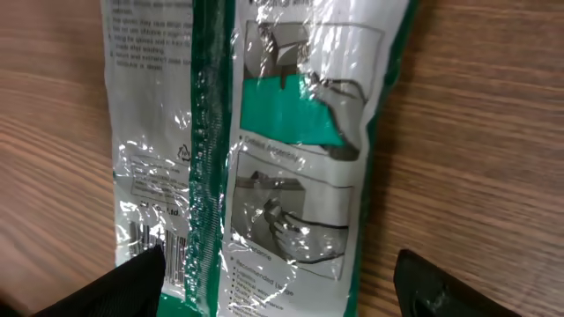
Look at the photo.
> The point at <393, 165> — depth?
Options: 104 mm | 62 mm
104 mm
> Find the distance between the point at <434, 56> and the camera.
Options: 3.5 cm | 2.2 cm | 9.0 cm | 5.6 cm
9.0 cm
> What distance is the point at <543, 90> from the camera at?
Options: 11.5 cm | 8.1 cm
8.1 cm
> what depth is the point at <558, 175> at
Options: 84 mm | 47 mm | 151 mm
84 mm
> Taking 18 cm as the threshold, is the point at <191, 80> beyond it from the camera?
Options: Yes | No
No
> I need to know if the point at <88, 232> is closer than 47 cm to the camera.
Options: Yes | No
Yes
